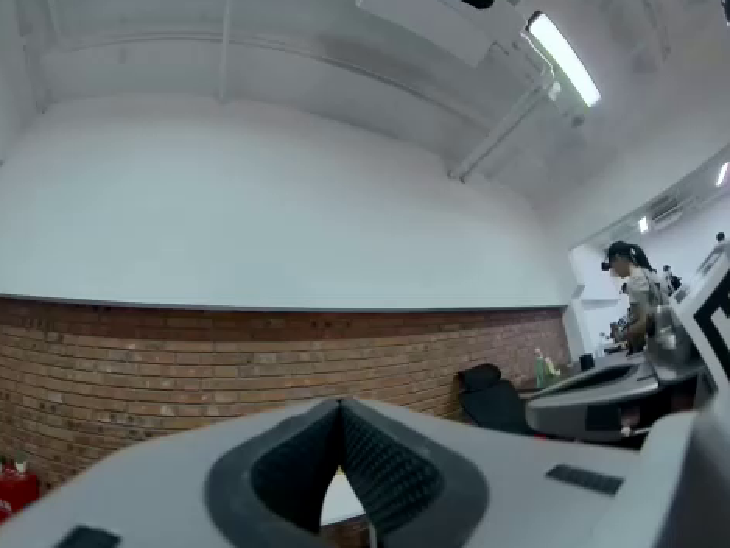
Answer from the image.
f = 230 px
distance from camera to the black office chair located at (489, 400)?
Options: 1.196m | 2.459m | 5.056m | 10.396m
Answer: 1.196m
